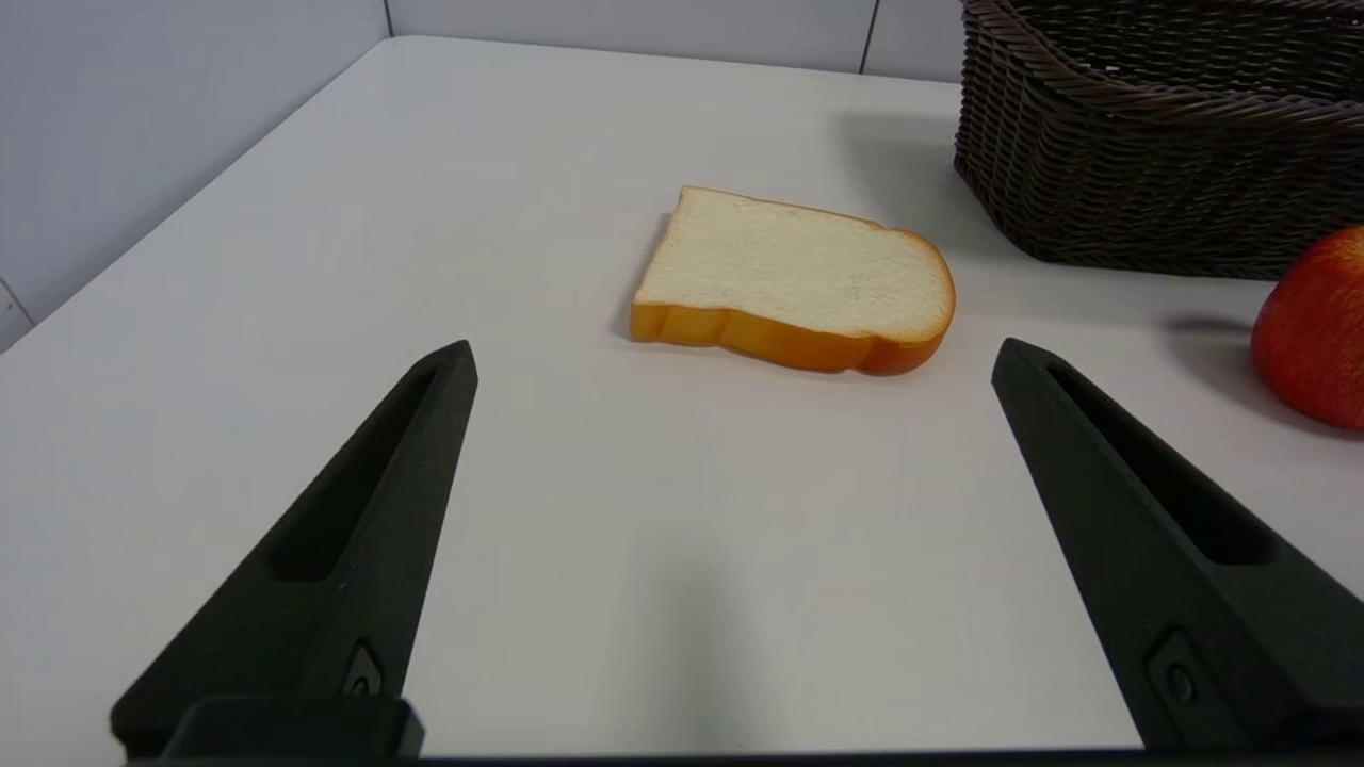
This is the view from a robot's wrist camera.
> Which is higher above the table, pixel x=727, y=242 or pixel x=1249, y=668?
pixel x=1249, y=668
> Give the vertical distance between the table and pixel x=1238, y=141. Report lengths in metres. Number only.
0.082
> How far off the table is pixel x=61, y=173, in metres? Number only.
0.033
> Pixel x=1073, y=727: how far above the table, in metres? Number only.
0.000
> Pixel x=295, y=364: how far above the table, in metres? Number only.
0.000
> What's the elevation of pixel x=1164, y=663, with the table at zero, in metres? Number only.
0.108
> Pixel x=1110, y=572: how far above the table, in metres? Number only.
0.107
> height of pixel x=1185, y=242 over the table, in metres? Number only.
0.022
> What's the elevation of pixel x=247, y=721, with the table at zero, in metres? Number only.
0.118
